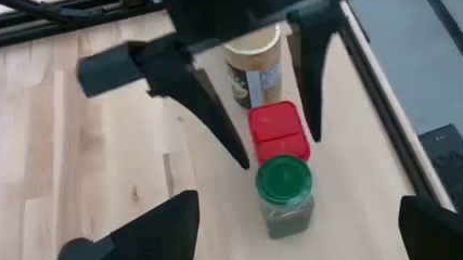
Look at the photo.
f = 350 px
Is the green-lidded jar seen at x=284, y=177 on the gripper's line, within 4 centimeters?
no
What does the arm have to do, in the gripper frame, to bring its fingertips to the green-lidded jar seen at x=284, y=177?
right by 0.2 centimeters, then down by 6.0 centimeters, then forward by 15.3 centimeters
